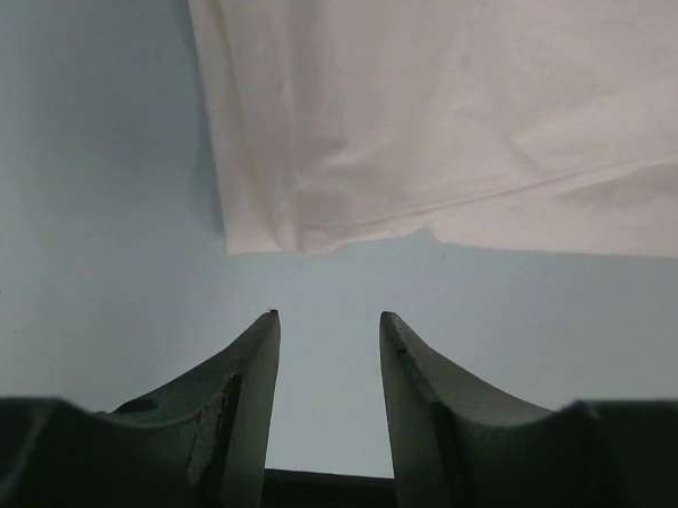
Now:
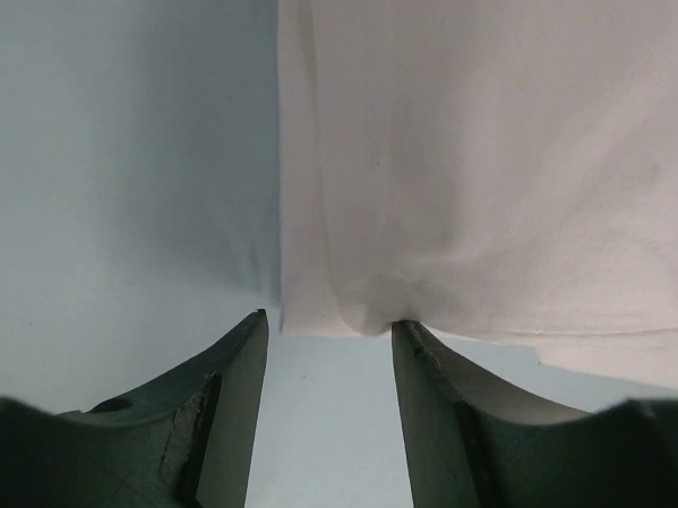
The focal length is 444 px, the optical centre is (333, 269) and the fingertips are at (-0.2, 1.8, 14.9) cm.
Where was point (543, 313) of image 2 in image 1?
[427, 192]
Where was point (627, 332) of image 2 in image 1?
[489, 195]
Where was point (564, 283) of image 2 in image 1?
[434, 163]
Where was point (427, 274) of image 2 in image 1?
[332, 177]
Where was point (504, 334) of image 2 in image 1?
[403, 216]
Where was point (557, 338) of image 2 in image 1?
[442, 210]
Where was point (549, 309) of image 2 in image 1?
[430, 187]
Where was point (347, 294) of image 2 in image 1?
[275, 213]
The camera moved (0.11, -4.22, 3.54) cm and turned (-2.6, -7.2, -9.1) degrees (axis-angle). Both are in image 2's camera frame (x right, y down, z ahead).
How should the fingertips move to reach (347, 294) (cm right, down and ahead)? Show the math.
Same point in image 1: (275, 213)
Lens distortion: small
With the camera's turn undone = (275, 213) rotated by (2.6, 7.2, 9.1) degrees = (342, 189)
Parallax in y = 189 - 294 = -105 px
Pixels from centre = 189 - 269 = -80 px
Depth = (focal length * move down - pixels from centre * move ahead) / parallax = (444 * (-4.22) - (-80) * 3.54) / (-105) = (-1873.68 - (-283.2)) / (-105) = -1590.48 / (-105) = 15.1 cm
Right of the camera = (x - centre x) * depth / focal length = (347 - 333) * 15.1 / 444 = 0.5 cm
Down from the camera = (y - centre y) * depth / focal length = (294 - 269) * 15.1 / 444 = 0.9 cm
Offset = (right, down, depth) - fingertips = (0.5, 0.9, 15.1) - (-0.2, 1.8, 14.9) = (0.7, -0.9, 0.2) cm
Would closing now pinch that exact spot? maybe
